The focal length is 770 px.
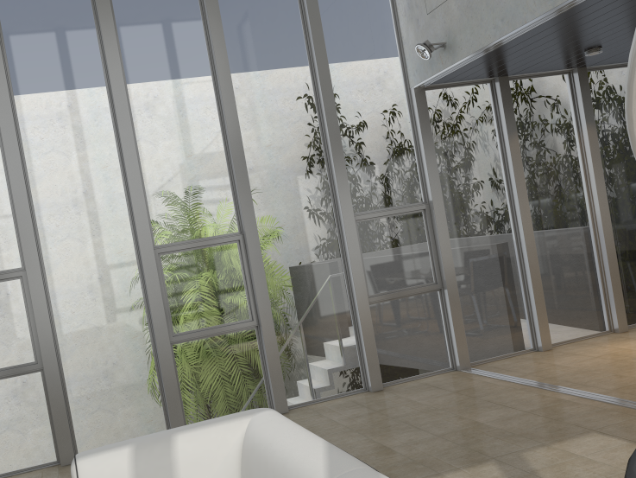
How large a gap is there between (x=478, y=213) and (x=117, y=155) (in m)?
3.45

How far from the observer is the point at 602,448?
173 inches

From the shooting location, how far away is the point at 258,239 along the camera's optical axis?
6656 millimetres

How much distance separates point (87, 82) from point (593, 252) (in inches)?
204

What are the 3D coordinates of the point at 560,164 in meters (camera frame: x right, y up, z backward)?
(2.44, 0.74, -7.83)

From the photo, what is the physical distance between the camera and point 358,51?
7.19 metres

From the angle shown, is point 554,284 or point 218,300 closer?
point 218,300

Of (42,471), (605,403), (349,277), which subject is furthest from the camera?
(349,277)

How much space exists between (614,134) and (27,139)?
5756mm

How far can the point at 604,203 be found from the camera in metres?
7.84

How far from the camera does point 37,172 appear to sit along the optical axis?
6.20m

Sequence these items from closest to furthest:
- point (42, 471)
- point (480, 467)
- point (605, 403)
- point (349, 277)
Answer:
point (480, 467) < point (605, 403) < point (42, 471) < point (349, 277)

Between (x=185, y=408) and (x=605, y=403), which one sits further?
(x=185, y=408)

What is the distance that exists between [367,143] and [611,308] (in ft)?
10.1

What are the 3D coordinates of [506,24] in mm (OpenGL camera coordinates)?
(1385, 1569, -5732)

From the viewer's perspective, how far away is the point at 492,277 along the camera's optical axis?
24.6ft

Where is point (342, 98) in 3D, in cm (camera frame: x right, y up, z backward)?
(22, 129, -711)

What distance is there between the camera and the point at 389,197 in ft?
23.6

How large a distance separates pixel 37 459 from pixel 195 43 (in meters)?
3.73

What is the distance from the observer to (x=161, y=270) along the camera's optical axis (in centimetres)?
648

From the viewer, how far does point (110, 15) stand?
6356 mm

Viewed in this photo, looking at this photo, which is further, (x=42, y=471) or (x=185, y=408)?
(x=185, y=408)

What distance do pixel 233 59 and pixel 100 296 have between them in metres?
2.37
